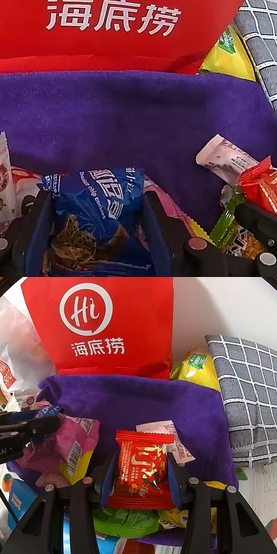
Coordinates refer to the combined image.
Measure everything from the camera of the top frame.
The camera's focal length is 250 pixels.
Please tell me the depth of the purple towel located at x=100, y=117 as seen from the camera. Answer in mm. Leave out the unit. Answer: 207
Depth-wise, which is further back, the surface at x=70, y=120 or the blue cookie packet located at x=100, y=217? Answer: surface at x=70, y=120
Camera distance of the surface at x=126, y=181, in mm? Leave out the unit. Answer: 114
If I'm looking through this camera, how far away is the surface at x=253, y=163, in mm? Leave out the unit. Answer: 209
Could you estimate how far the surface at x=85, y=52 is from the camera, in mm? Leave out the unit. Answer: 175
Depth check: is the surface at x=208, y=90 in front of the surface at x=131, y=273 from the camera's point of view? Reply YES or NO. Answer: NO
